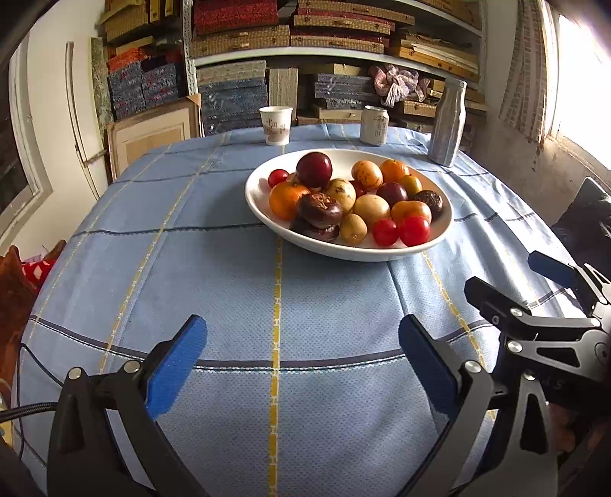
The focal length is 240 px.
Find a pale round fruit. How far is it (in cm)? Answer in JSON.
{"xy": [366, 171], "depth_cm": 25.6}
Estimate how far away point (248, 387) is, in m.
0.141
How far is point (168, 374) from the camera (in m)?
0.069
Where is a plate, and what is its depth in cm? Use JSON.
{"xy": [342, 159], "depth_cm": 36.7}
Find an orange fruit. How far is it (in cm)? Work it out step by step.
Position in the image: (285, 195)
Endpoints: (276, 215), (295, 183)
Size in the image = sqrt((295 - 276)^2 + (215 - 183)^2) = 37 px
Real size ≈ 4.0 cm
Depth = focal length * real size / size in the image = 240 * 4.0 / 37 = 25.9 cm
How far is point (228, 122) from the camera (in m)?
1.184
